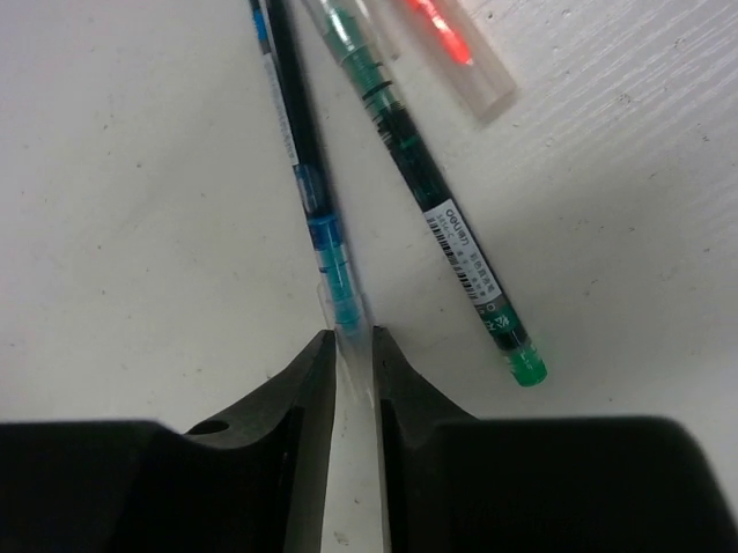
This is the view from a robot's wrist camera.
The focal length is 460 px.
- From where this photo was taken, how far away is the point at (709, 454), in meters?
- 0.127 m.
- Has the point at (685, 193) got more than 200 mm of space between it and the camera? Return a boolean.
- False
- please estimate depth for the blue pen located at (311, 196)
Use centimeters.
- 13.3 cm.
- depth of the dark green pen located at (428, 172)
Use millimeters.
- 119 mm.
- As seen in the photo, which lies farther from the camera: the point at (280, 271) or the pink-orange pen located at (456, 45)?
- The point at (280, 271).
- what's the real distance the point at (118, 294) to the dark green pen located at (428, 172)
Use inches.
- 5.7 in.
